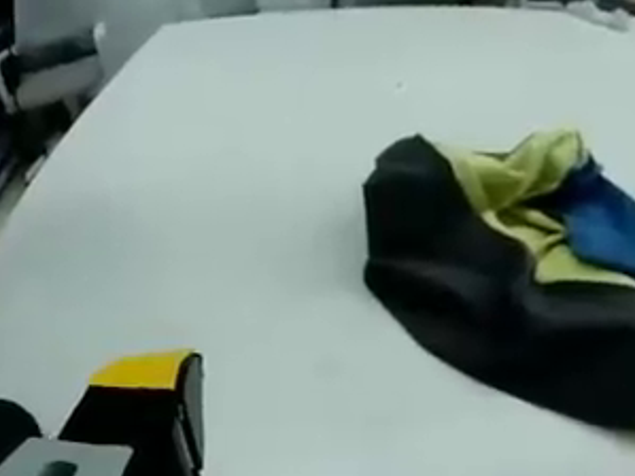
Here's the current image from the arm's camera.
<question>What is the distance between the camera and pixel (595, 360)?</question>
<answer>21.2cm</answer>
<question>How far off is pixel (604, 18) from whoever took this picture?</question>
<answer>94.6cm</answer>
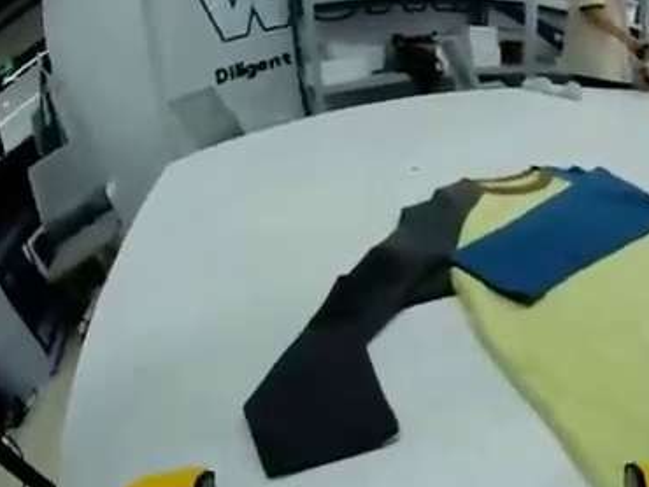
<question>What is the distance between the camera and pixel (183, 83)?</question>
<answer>227.2cm</answer>
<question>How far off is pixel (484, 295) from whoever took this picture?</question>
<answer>27.0cm</answer>
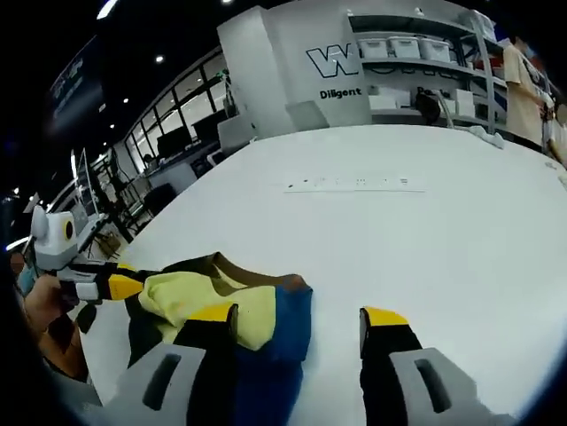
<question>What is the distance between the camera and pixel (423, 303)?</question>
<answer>13.7cm</answer>
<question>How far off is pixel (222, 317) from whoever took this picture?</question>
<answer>8.5cm</answer>
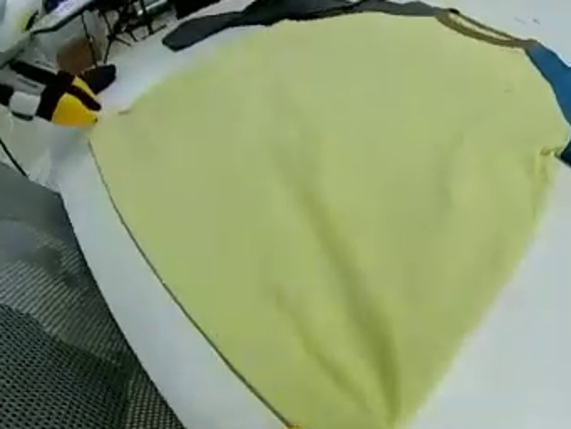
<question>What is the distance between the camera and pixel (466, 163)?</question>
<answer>19.6cm</answer>
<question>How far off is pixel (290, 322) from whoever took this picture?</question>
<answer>15.7cm</answer>
